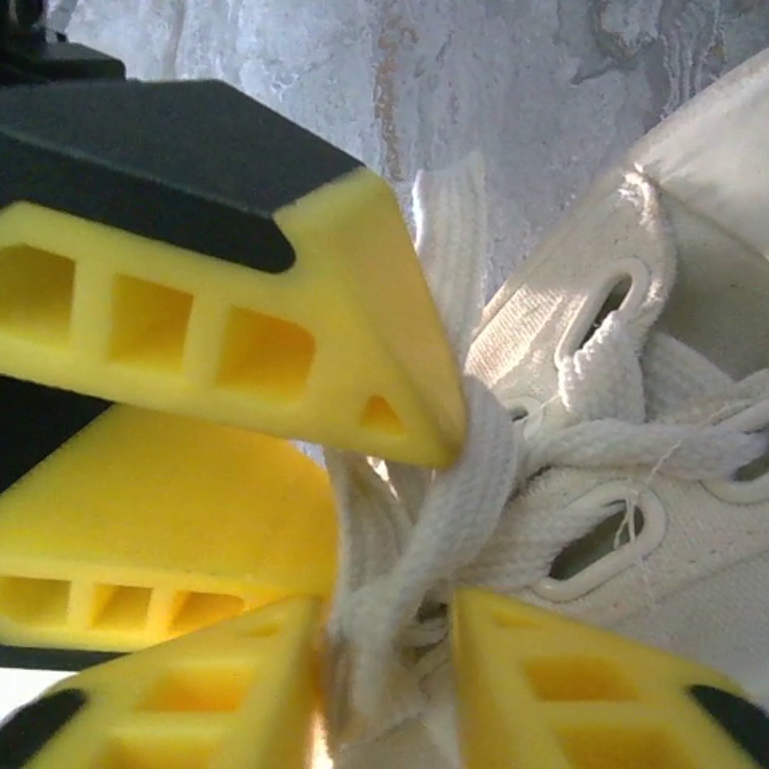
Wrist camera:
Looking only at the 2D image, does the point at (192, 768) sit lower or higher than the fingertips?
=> lower
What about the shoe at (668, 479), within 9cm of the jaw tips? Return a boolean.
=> true
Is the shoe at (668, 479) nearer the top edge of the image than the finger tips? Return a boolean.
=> true
